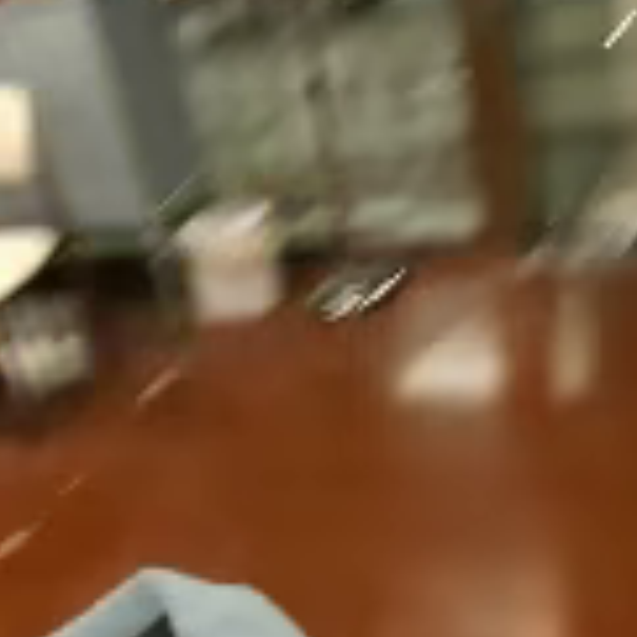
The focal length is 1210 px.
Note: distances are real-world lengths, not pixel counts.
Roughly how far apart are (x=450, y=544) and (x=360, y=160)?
709mm

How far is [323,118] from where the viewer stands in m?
1.61

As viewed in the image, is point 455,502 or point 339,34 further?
point 339,34

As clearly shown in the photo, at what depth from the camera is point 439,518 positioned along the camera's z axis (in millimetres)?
1094

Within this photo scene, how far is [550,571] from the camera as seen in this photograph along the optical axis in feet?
3.28

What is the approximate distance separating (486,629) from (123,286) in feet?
2.83

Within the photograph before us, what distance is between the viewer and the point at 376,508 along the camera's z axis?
1.13 metres

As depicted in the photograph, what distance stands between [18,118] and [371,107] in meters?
0.45

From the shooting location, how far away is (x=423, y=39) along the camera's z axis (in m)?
1.55

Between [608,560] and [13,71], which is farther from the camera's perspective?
[13,71]

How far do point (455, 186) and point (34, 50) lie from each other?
573 mm

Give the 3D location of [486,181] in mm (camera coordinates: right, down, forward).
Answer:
(218, -178, 1631)

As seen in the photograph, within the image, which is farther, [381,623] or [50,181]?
[50,181]

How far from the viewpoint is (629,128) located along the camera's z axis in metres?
1.57

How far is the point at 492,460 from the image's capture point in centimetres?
115.3

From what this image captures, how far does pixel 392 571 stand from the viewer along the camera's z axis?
3.418ft

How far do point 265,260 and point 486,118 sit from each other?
334mm

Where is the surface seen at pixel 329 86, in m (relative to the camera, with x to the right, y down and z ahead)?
(0.012, -0.297, 1.590)

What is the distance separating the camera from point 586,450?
3.725 feet

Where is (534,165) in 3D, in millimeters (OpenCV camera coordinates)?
(275, -195, 1613)

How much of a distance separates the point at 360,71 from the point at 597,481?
2.287 ft
